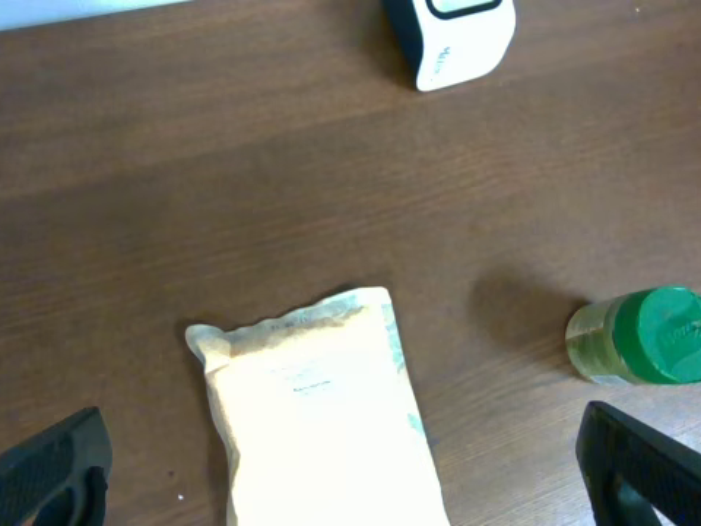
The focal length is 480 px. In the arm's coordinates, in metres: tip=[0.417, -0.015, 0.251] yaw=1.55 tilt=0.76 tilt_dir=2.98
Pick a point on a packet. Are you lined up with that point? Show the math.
Packet: at (308, 385)
Spot straight below the gripper: (298, 414)
Gap right in the image ≈ 0.007 m
Gap up in the image ≈ 0.019 m
Image right, in the arm's axes = (cos(yaw), sin(yaw)) = (cos(1.55), sin(1.55)) = (0.021, 1.000)
Image up, in the arm's axes = (-sin(yaw), cos(yaw)) = (-1.000, 0.021)
Move = gap right · image right + gap up · image up = 0.007 · (0.021, 1.000) + 0.019 · (-1.000, 0.021) = (-0.019, 0.007) m
Target = tip + move = (0.417, -0.015) + (-0.019, 0.007) = (0.398, -0.008) m
Distance to move = √((-0.019)² + 0.007²) = 0.02025 m
Lined up (within 0.02 m)? 0.02025 ≥ 0.02, so no
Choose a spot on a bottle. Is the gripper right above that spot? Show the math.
Bottle: at (646, 336)
Spot straight below the gripper: (298, 414)
Gap right in the image ≈ 0.221 m
Gap up in the image ≈ 0.050 m
Image right, in the arm's axes = (cos(yaw), sin(yaw)) = (cos(1.55), sin(1.55)) = (0.021, 1.000)
Image up, in the arm's axes = (-sin(yaw), cos(yaw)) = (-1.000, 0.021)
Move = gap right · image right + gap up · image up = 0.221 · (0.021, 1.000) + 0.050 · (-1.000, 0.021) = (-0.045, 0.222) m
Target = tip + move = (0.417, -0.015) + (-0.045, 0.222) = (0.372, 0.207) m
Distance to move = √((-0.045)² + 0.222²) = 0.227 m
Lined up (within 0.02 m)? 0.227 ≥ 0.02, so no
